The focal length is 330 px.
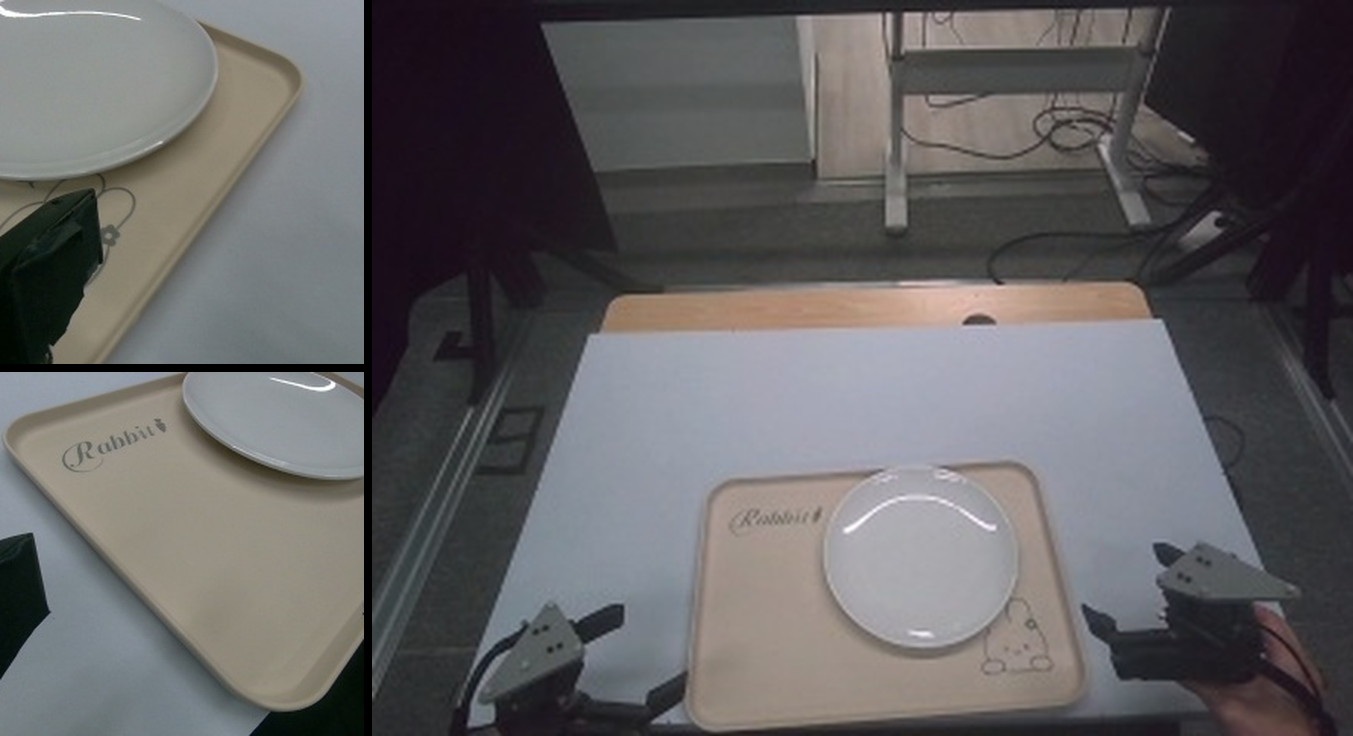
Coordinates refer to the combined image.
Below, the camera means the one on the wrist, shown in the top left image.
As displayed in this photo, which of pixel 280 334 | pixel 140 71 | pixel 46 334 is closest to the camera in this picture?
pixel 46 334

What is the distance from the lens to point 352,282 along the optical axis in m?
0.161

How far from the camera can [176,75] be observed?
25.2 centimetres

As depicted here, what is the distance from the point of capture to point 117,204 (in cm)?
19.2

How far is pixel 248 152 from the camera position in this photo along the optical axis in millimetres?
211

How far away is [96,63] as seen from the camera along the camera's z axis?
26.5 cm

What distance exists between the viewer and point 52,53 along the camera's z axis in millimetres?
272

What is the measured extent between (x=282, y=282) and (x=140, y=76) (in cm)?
17.9

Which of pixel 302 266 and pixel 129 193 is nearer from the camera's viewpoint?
pixel 302 266

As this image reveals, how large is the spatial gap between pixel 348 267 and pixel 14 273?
0.160m

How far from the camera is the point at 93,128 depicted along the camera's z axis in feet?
0.740

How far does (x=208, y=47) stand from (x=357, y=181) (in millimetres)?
146

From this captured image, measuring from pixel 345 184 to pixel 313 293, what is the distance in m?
0.075

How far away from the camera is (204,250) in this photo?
17.5cm

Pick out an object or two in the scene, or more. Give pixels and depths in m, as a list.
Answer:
- rabbit drawing [109,235]: 0.181 m

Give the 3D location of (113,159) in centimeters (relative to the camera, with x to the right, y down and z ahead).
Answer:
(-3.7, -1.2, 18.9)

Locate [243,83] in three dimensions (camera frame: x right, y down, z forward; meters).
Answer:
(0.048, -0.075, 0.249)
